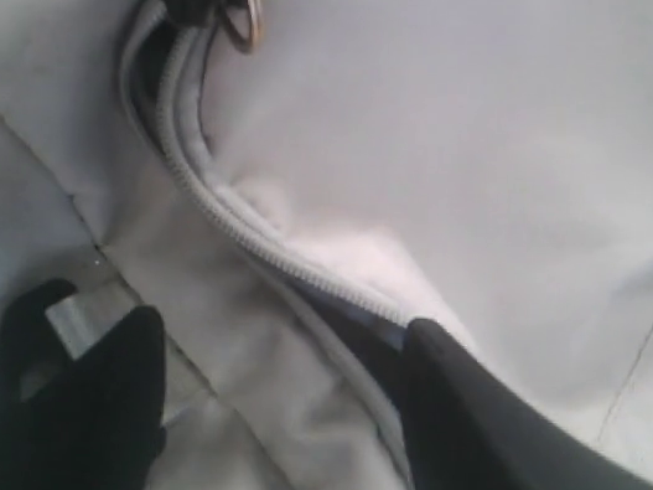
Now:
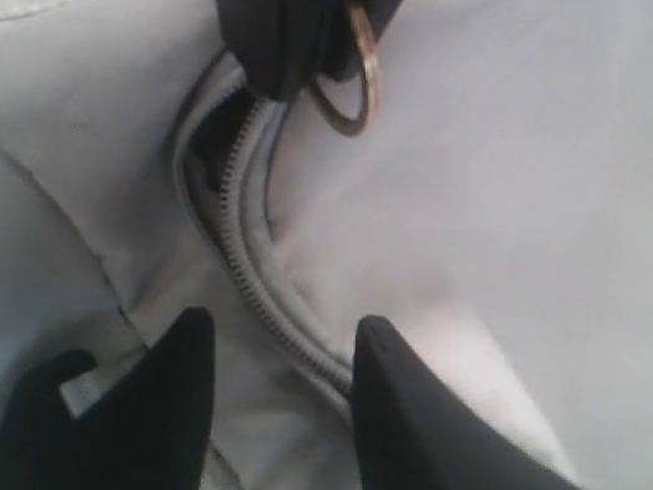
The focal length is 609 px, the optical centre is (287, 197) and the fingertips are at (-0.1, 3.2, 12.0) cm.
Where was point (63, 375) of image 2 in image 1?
[47, 301]
